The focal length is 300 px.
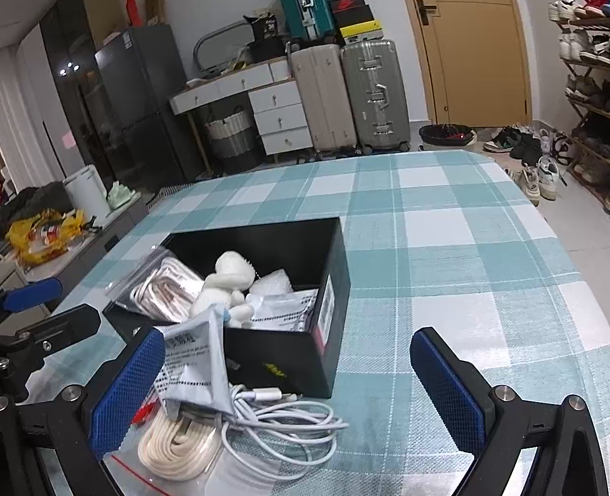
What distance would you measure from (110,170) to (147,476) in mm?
3179

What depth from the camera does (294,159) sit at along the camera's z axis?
2.05 m

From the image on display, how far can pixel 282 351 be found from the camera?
0.541 ft

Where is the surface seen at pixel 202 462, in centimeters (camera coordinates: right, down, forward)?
(-6.4, 13.9, 14.8)

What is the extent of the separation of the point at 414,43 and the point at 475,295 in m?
2.26

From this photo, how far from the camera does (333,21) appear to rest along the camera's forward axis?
1491 mm

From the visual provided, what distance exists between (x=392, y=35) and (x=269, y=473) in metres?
2.42

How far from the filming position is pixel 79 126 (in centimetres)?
220.5

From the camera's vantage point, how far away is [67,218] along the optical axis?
799mm

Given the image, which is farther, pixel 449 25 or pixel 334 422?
pixel 449 25

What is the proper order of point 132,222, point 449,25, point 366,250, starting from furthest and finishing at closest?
point 449,25 > point 132,222 > point 366,250

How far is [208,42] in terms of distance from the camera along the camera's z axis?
6.250 ft

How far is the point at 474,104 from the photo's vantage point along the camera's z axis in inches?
74.19

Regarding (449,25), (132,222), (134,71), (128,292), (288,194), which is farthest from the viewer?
(134,71)

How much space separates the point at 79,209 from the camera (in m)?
0.93

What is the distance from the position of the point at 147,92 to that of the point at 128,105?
257 mm

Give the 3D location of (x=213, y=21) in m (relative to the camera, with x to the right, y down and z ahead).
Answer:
(-0.710, -1.840, 1.824)

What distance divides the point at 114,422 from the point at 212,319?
9.7 centimetres

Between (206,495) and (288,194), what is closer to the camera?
(206,495)

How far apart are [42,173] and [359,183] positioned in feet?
12.32

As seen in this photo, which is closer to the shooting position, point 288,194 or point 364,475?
point 364,475

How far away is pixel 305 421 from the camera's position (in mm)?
170

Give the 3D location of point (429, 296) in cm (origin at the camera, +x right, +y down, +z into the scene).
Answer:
(11.0, 4.2, 24.5)
